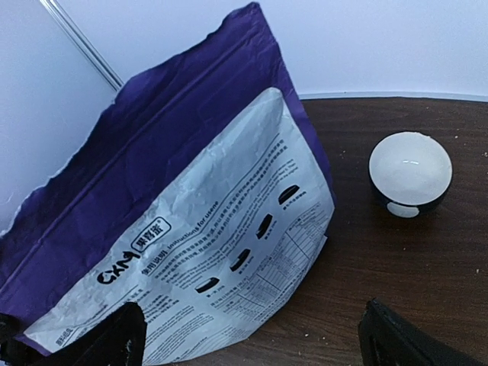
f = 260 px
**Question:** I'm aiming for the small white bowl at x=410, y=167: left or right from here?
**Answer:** Right.

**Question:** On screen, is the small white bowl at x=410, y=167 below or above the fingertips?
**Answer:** Above.

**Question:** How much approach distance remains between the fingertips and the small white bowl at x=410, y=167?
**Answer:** Approx. 228 millimeters.

